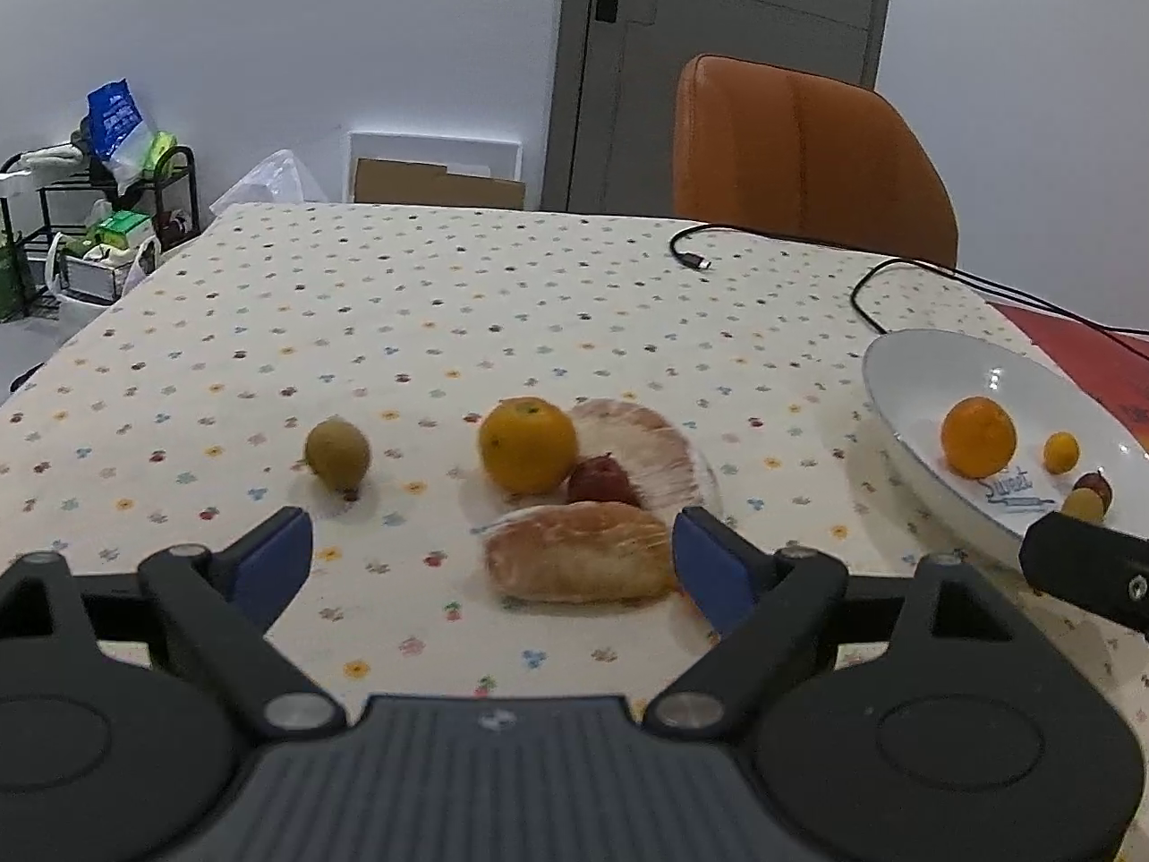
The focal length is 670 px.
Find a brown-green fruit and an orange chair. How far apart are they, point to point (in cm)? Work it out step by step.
Brown-green fruit: pixel (336, 448), depth: about 24.5 cm
Orange chair: pixel (808, 174), depth: about 72.3 cm
Gap across the image: about 50.9 cm
Depth gap = 72.3 - 24.5 = 47.8 cm
Straight-line distance = sqrt(gap across the image^2 + depth gap^2) = sqrt(50.9^2 + 47.8^2) = 69.8 cm
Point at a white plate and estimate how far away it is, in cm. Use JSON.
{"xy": [915, 388], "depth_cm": 31.8}
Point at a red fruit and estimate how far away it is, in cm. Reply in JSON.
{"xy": [600, 480], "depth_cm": 24.6}
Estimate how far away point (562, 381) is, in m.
0.34
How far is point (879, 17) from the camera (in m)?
1.42
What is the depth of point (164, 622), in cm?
7.7
